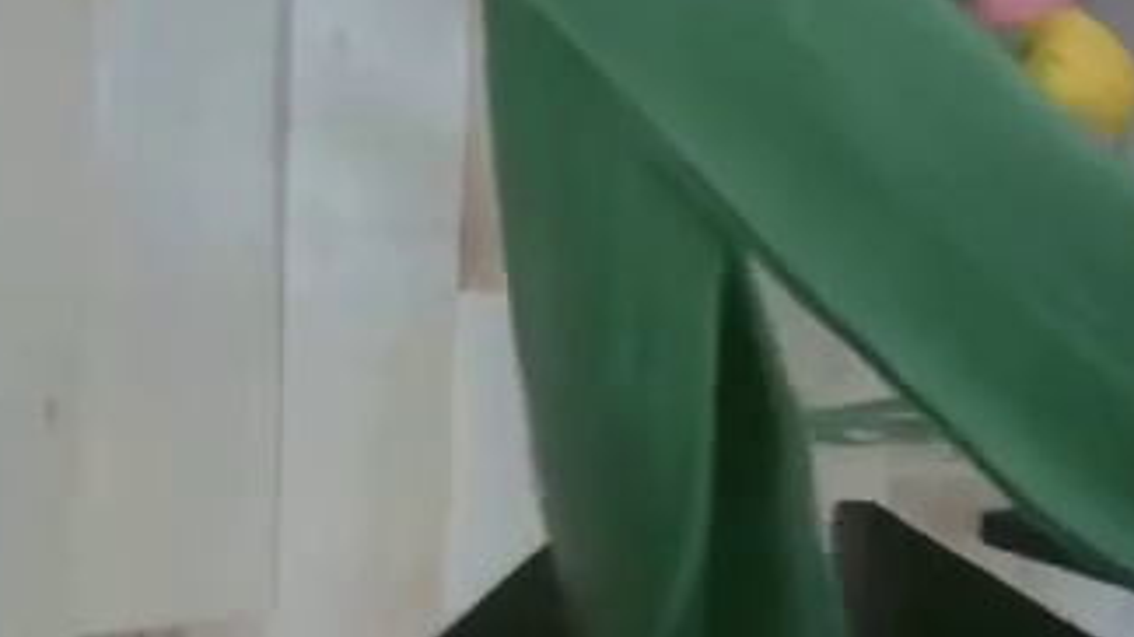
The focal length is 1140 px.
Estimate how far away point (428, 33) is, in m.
0.28
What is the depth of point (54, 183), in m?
0.24
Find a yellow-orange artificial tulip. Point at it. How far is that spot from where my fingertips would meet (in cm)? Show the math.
Where the fingertips would meet: at (734, 543), depth ≈ 10.9 cm
Yellow-orange artificial tulip: at (1083, 64), depth ≈ 32.4 cm
Ahead = object depth − fingertip depth = 32.4 − 10.9 = 21.5 cm
Right of the fingertips ≈ 12.1 cm
Down from the fingertips ≈ -10.0 cm
Straight-line distance = √(ahead² + right² + down²) = √(21.5² + 12.1² + (-10.0)²) = 26.6 cm
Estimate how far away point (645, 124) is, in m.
0.09
